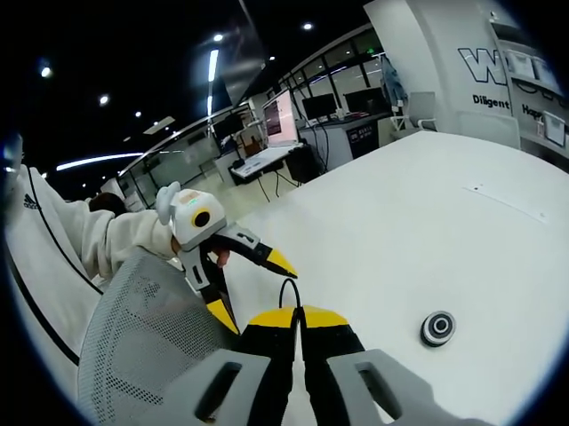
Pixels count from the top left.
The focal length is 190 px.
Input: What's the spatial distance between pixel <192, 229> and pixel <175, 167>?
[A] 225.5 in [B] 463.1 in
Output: [A]
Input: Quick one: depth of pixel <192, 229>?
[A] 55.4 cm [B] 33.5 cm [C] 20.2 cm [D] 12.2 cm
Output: [C]
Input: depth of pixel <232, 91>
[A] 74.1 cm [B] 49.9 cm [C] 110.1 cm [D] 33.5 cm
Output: [A]
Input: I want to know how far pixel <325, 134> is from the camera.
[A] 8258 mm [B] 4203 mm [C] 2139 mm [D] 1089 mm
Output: [C]
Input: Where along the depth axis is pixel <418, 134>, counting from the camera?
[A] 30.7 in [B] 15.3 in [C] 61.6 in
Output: [A]
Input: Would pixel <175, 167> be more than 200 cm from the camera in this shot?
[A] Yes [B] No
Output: [A]
